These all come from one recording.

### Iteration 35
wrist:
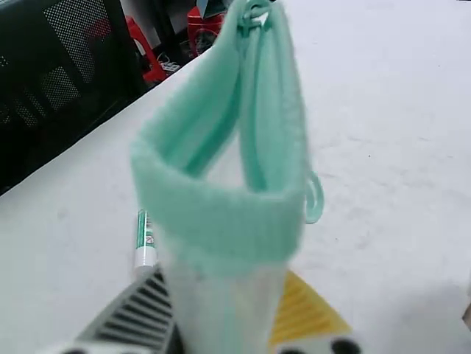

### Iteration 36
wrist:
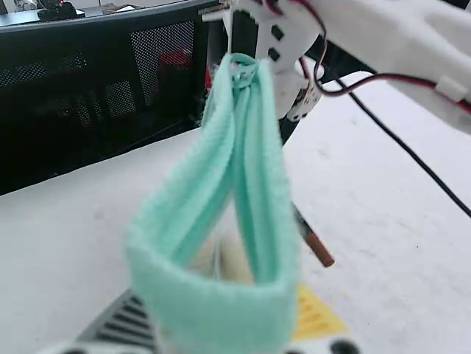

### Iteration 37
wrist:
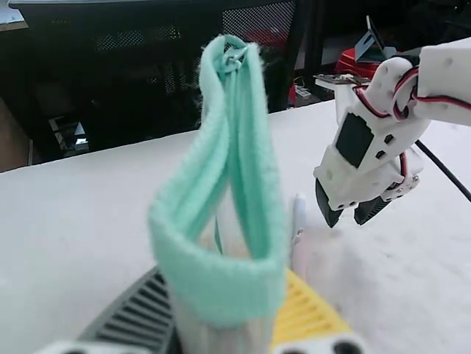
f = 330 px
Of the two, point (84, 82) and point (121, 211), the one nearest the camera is point (121, 211).
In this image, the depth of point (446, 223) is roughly 354 millimeters.
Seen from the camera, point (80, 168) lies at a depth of 460 millimeters.
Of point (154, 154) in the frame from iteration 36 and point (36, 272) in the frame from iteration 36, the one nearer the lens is point (36, 272) in the frame from iteration 36.
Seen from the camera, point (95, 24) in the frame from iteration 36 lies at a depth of 459 millimeters.
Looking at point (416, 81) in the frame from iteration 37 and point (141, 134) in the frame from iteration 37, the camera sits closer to point (416, 81) in the frame from iteration 37.
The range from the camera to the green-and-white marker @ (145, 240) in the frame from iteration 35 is 320 millimeters.
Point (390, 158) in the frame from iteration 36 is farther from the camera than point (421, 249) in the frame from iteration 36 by 126 millimeters.
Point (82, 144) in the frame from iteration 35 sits 483 millimeters from the camera.
